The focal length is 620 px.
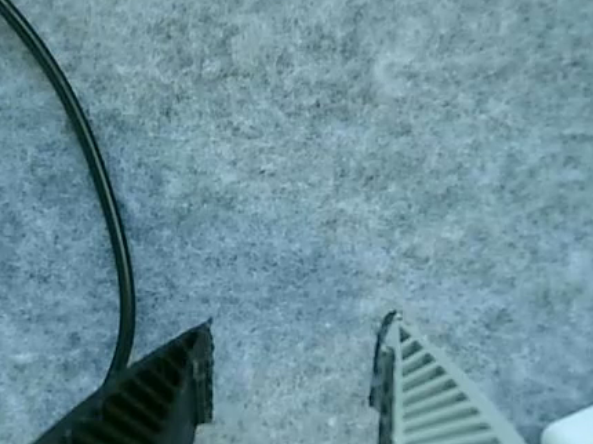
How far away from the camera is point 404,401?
10.1 cm

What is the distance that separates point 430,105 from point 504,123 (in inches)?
0.62

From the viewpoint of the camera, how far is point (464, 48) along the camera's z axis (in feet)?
0.456

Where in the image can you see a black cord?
[99, 190]

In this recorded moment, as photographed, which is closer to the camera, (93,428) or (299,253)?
(93,428)

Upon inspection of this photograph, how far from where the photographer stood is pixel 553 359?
0.136 metres

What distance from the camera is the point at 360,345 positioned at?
0.137 m

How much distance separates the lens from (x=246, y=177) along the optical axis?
0.139 meters

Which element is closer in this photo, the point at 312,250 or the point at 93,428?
the point at 93,428

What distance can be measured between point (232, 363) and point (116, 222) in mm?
41

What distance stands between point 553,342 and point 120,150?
0.103m

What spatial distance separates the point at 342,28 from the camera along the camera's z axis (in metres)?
0.140

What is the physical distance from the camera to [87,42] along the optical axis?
0.141 m

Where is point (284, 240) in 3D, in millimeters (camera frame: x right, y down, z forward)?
(-3, 4, 138)

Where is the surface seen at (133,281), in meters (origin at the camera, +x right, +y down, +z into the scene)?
(-0.037, 0.013, 0.137)

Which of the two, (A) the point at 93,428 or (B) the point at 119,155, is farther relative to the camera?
(B) the point at 119,155

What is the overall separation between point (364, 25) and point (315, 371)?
0.250 ft

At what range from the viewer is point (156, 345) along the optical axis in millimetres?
138
